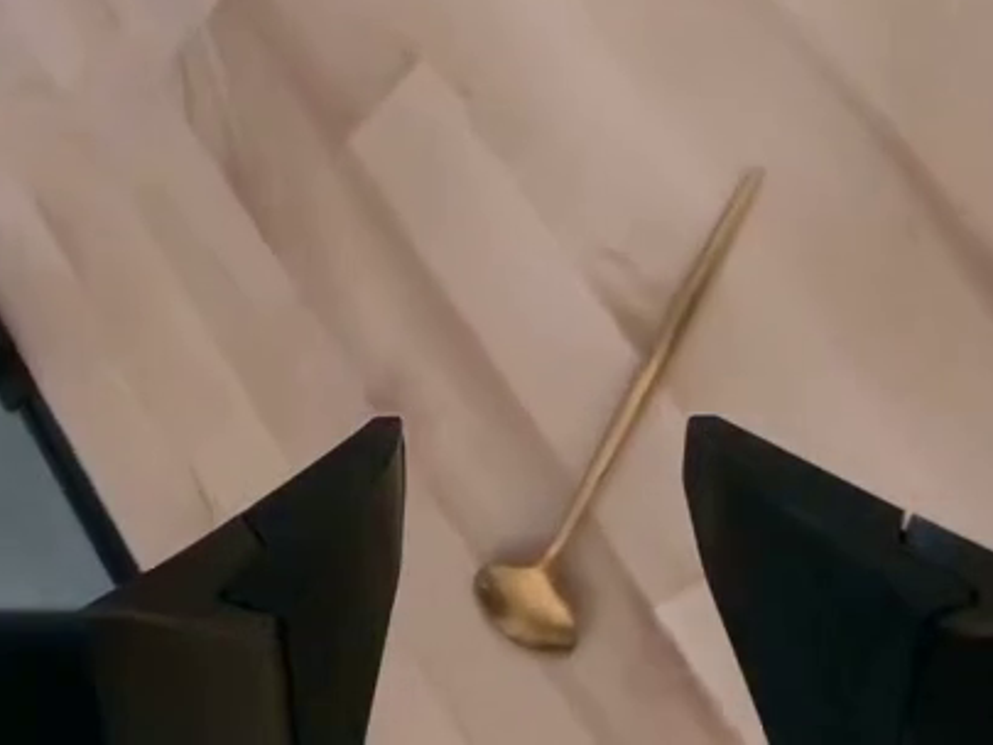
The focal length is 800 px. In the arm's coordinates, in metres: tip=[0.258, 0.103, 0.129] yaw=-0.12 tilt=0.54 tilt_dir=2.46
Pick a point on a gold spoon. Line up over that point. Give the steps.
Gold spoon: pixel (523, 601)
Where the gripper would land: (732, 337)
Gap right in the picture ≈ -0.064 m
Gap up in the picture ≈ -0.092 m
Picture right, in the arm's axes = (cos(yaw), sin(yaw)) = (cos(-0.12), sin(-0.12)) = (0.993, -0.120)
Picture up, in the arm's axes = (-sin(yaw), cos(yaw)) = (0.120, 0.993)
Move = gap right × picture right + gap up × picture up = -0.064 × (0.993, -0.120) + (-0.092) × (0.120, 0.993) = (-0.075, -0.084) m
Goal = tip + move = (0.258, 0.103) + (-0.075, -0.084) = (0.183, 0.019) m
Distance to move = √((-0.075)² + (-0.084)²) = 0.113 m
Lined up to begin with (within 0.02 m)? 0.113 ≥ 0.02, so no
